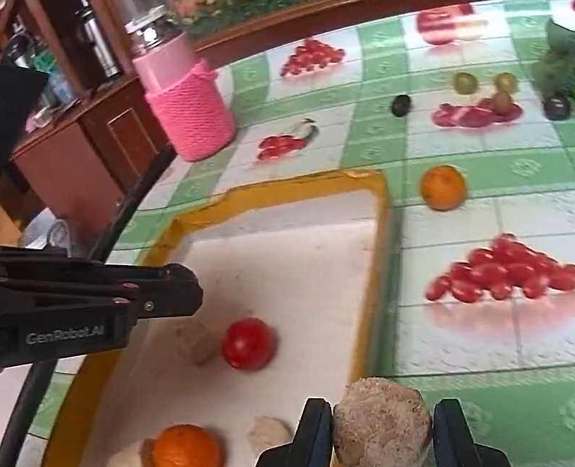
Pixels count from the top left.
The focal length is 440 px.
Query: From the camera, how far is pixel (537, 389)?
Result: About 0.18 m.
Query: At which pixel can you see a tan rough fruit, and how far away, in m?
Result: (381, 441), 0.10 m
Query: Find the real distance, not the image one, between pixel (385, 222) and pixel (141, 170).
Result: About 1.43 m.
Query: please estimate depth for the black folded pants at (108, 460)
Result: Not visible.
